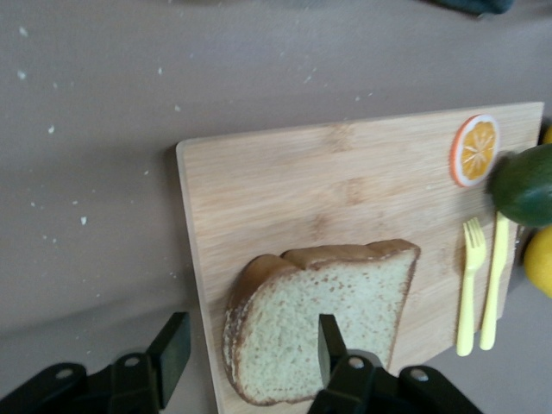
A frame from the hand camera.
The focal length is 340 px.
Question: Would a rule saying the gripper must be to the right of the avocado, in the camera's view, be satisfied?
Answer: No

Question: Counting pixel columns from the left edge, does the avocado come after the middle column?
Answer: Yes

